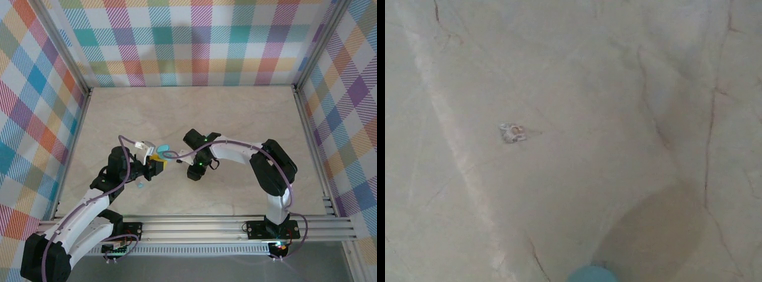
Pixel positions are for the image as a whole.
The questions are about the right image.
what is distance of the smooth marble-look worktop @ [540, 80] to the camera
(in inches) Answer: 4.2
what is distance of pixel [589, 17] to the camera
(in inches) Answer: 4.0
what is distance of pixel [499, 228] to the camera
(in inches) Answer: 4.4
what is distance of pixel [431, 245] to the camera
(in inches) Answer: 4.6
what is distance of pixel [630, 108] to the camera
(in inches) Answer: 4.1
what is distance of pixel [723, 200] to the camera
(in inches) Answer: 4.0
